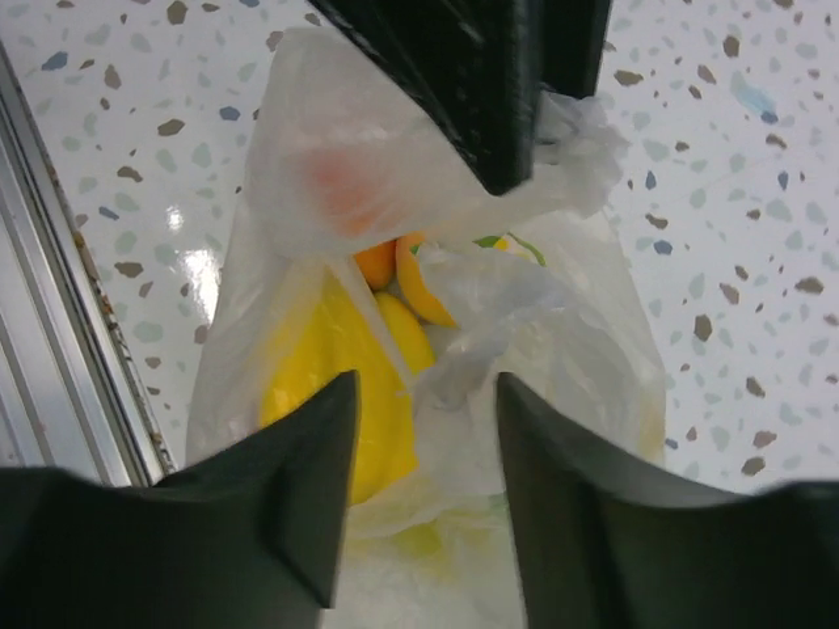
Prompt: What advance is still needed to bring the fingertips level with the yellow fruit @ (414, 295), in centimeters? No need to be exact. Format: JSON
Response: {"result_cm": 14}

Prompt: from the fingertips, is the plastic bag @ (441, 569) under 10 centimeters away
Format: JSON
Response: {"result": false}

